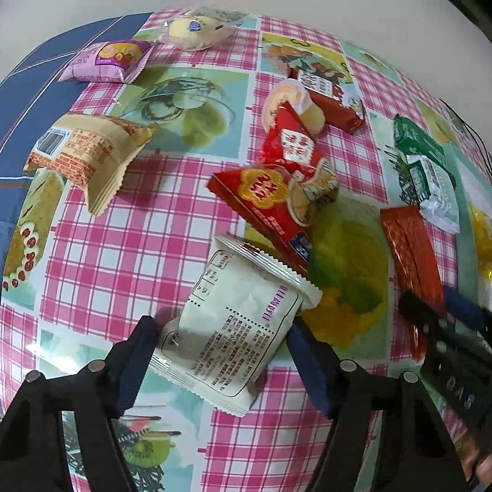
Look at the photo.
Tell me the width of the white packet at (238, 313) in the real world. Roughly is fine. Say it as you would aloud.
Answer: five centimetres
What is the depth value of the white packet at (238, 313)? Roughly is fine. Say it as you would aloud.
Answer: ten centimetres
